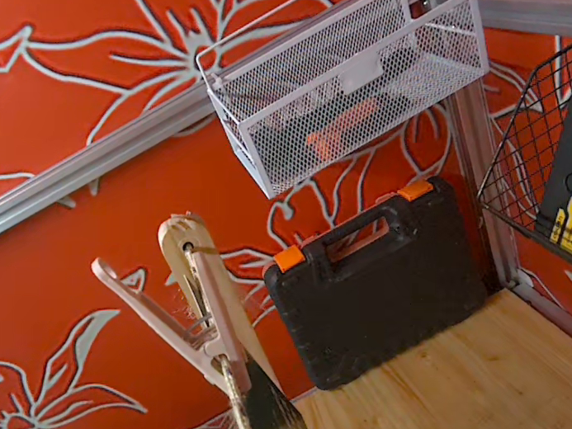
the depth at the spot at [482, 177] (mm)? 799 mm.
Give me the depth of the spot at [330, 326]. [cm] 76.2 cm.
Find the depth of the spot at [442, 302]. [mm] 799 mm.
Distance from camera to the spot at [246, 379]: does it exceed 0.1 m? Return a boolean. True
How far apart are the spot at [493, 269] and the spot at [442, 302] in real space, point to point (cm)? 11.1 cm.
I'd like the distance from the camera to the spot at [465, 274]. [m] 0.795 m.
